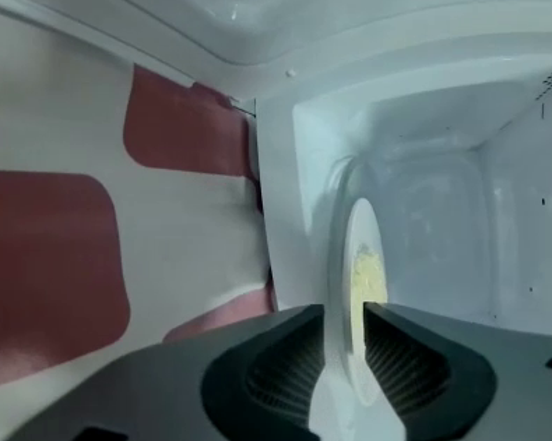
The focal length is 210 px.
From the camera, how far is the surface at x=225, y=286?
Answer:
12.5cm
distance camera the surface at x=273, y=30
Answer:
6.6cm
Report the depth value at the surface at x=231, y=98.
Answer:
11.5cm
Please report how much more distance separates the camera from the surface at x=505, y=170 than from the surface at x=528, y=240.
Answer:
2.4cm
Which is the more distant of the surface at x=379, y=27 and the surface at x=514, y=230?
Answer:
the surface at x=514, y=230
